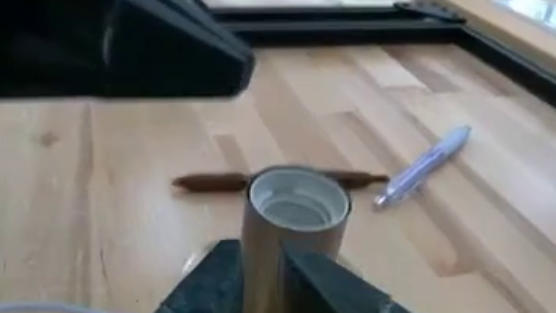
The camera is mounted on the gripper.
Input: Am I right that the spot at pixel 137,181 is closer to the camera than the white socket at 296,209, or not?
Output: No
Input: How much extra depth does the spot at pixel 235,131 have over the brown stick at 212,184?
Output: 0.064 metres
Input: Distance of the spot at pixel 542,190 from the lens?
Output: 0.366 metres
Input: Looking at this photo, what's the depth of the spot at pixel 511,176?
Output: 0.376 metres
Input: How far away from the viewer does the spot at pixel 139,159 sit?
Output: 0.334 metres
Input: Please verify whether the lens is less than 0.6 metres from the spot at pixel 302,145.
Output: Yes
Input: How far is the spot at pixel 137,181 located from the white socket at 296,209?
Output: 0.155 metres
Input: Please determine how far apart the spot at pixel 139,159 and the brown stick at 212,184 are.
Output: 0.058 metres
